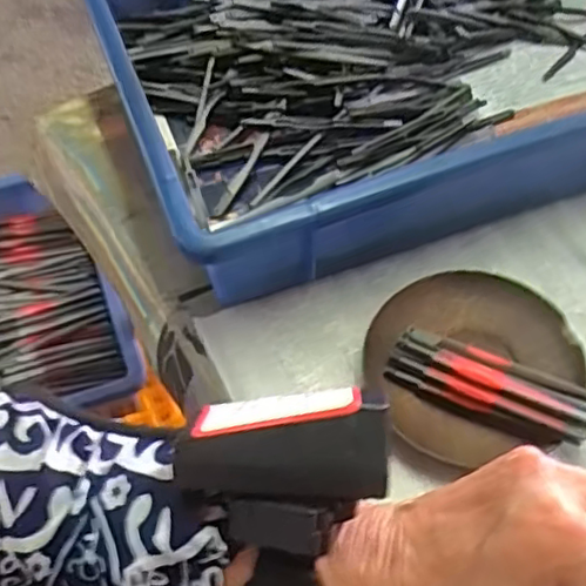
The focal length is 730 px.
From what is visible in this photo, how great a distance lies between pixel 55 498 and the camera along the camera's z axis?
25.9cm

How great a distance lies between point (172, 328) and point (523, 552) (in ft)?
0.83

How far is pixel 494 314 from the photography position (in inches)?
15.89

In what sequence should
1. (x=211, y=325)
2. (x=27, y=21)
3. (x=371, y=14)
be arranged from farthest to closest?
(x=27, y=21), (x=371, y=14), (x=211, y=325)

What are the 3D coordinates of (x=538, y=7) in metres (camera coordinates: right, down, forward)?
(0.196, -0.227, 0.570)

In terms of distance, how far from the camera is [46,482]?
261mm

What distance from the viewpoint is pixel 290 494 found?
0.23 m

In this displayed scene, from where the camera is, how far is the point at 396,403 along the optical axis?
38.0cm

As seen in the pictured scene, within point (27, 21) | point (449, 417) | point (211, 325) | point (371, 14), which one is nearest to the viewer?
point (449, 417)

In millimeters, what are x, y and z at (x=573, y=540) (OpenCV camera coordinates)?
(86, 76, 215)

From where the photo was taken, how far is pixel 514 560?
0.716ft

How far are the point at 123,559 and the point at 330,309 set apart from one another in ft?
0.66

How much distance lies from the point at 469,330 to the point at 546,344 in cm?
4.3

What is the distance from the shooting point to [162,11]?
21.05 inches

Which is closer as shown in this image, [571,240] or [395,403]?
[395,403]

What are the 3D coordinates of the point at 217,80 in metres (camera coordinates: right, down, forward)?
(-0.050, -0.145, 0.504)

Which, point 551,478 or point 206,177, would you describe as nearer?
point 551,478

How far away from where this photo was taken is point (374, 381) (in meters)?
0.39

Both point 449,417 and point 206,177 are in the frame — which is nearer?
point 449,417

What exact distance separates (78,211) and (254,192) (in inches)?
4.50

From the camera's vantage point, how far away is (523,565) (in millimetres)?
217

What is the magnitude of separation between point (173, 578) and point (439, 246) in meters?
0.27

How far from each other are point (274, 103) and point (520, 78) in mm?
185
